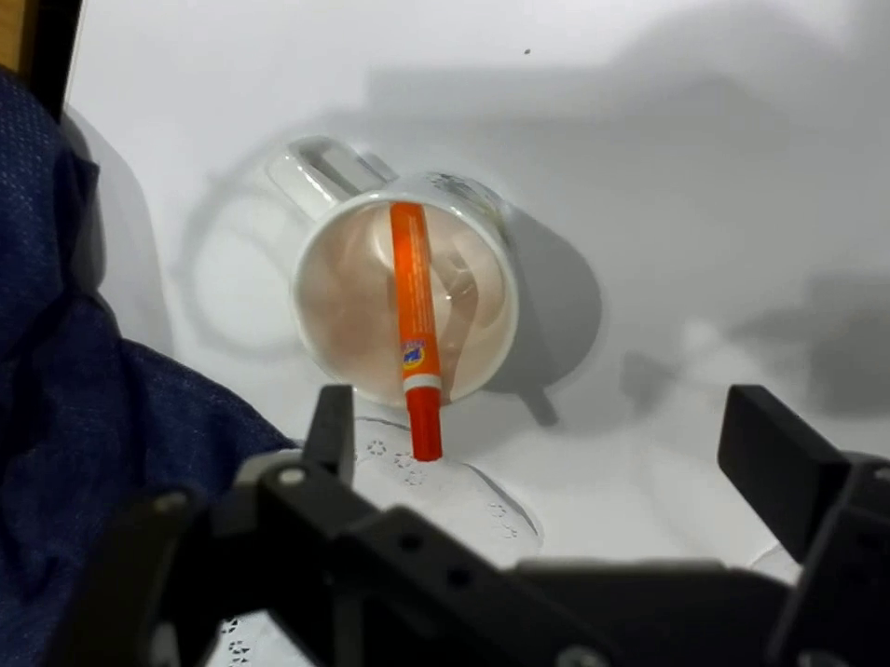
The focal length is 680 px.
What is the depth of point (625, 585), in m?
0.09
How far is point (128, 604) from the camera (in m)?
0.09
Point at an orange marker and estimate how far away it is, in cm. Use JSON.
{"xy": [407, 221], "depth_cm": 32.2}
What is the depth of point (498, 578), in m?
0.09
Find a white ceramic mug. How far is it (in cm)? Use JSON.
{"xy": [341, 283], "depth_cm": 31.7}
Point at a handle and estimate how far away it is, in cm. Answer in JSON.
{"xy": [321, 171], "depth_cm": 29.4}
